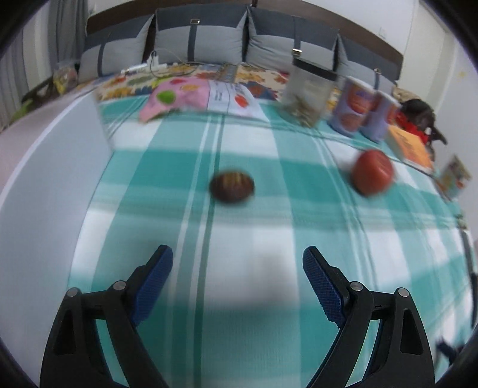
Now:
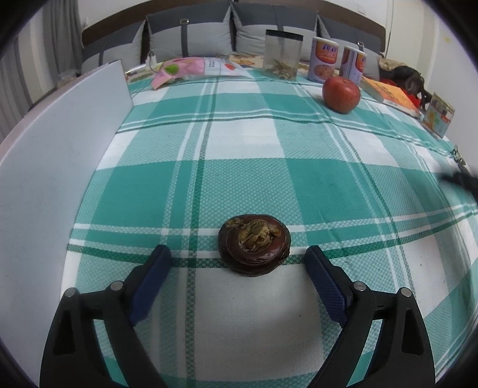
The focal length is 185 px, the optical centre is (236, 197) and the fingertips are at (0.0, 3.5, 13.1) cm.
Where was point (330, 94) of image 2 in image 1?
[363, 176]
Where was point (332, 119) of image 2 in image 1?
[358, 214]
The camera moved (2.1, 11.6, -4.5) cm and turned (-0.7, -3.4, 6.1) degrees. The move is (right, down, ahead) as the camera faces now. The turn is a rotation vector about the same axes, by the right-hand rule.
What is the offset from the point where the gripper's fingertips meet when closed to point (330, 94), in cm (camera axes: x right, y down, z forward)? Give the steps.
Same point in image 1: (363, 176)
Lens distortion: too large to triangulate
Depth ≈ 23.2 cm
Right of the camera ≈ 14.8 cm
Down from the camera ≈ -16.3 cm
From the fingertips = (right, down, depth) - fingertips = (14.8, -16.3, 23.2) - (0.0, 3.5, 13.1) = (14.8, -19.8, 10.1) cm
Between the fingers? no
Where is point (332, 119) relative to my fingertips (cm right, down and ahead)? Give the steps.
Same point in image 1: (358, 214)
Lens distortion: too large to triangulate
Depth ≈ 22.8 cm
Right of the camera ≈ 14.0 cm
Down from the camera ≈ -11.4 cm
From the fingertips = (right, down, depth) - fingertips = (14.0, -11.4, 22.8) - (0.0, 3.5, 13.1) = (14.0, -14.9, 9.7) cm
Between the fingers? no
